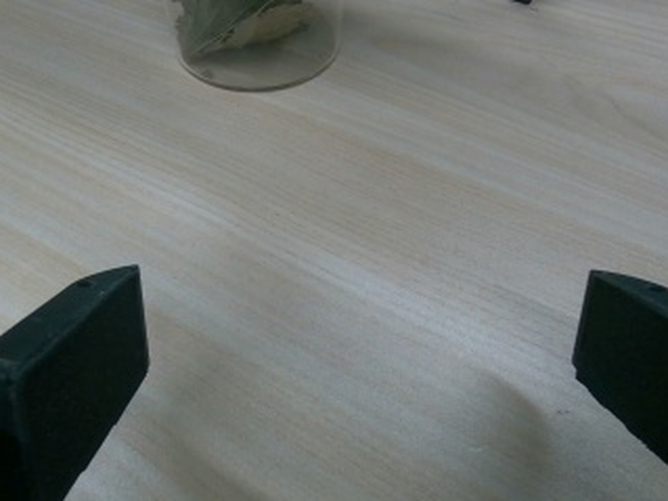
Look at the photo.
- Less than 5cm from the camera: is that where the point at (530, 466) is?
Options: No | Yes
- No
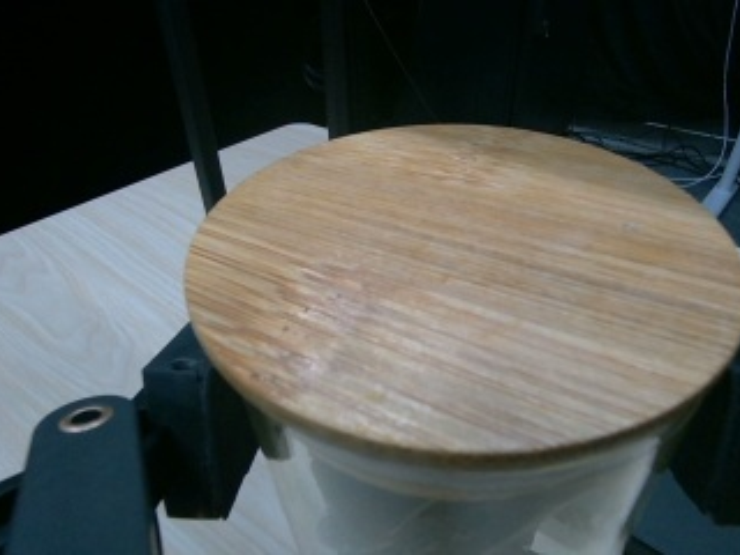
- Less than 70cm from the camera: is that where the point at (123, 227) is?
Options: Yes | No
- Yes
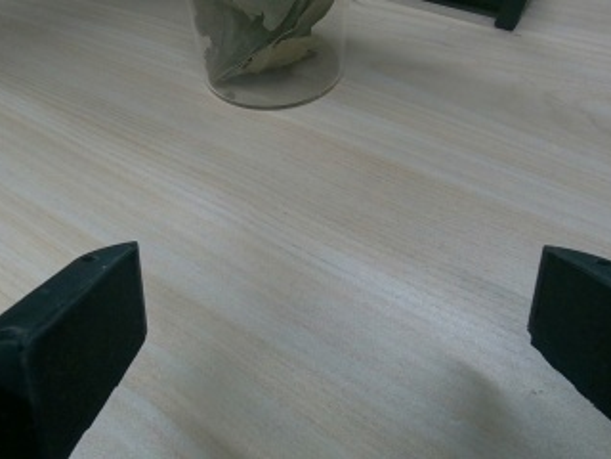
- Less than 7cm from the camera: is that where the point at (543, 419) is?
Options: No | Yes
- No
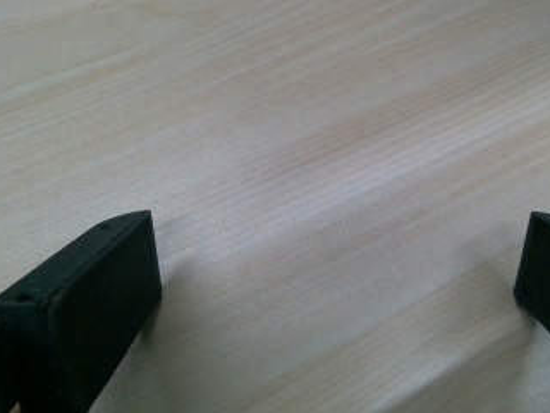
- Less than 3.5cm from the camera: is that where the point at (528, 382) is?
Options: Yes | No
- No
